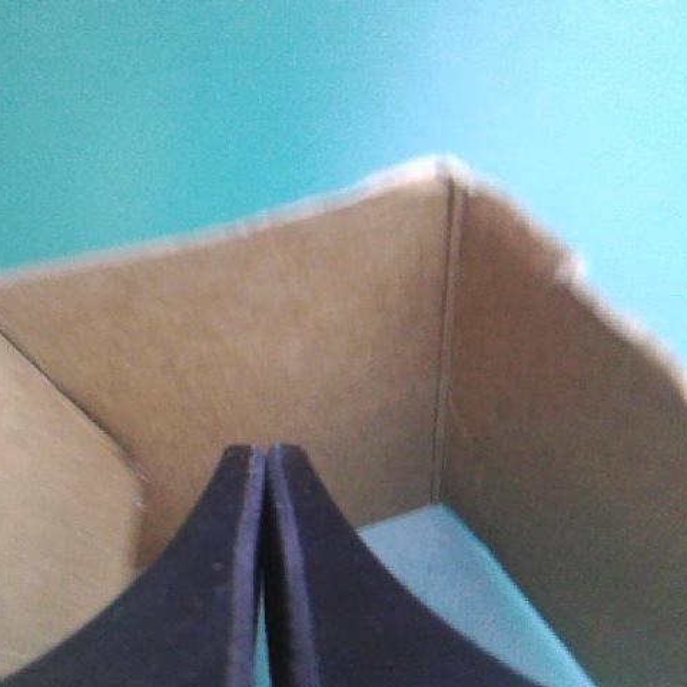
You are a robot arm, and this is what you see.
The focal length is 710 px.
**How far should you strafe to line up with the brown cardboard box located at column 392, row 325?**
3.4 cm right

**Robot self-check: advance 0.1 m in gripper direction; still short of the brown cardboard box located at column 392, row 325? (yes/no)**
no

